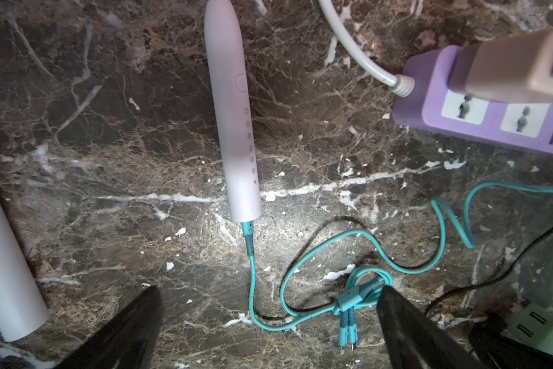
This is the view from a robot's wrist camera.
In the unaltered camera image, is the purple power strip to the right or left of the gripper?
Answer: right
Which side of the photo is the purple power strip not on, left or right?
Answer: left
